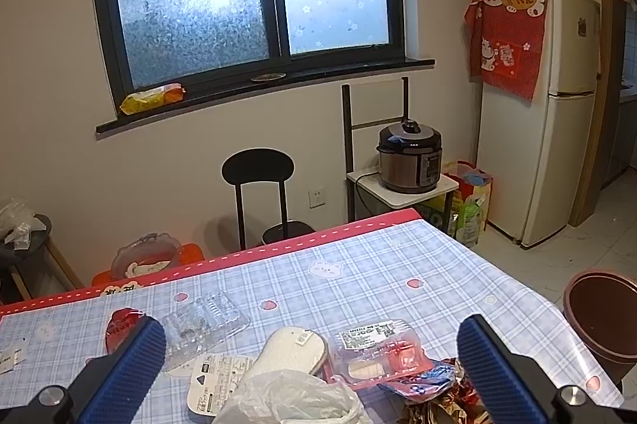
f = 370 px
First claim: the black stool @ x=259, y=165 is closer to the camera than the label @ x=377, y=336. Second claim: the label @ x=377, y=336 is closer to the camera than the black stool @ x=259, y=165. Which should be accepted, the second claim or the first claim?
Options: the first claim | the second claim
Answer:
the second claim
After rotating this photo by 180 degrees, is the black stool @ x=259, y=165 to the right or left of the rice cooker @ x=410, y=157?
Options: left | right
Answer:
right
For the label @ x=377, y=336 to have a smaller x coordinate than the black stool @ x=259, y=165, which way must the x-axis increase across the image: left or right?
Options: right | left
Answer:
left
Which way, left or right, is the correct direction to pan the camera to centre the fridge @ x=538, y=112?
Options: right | left
Answer:
right
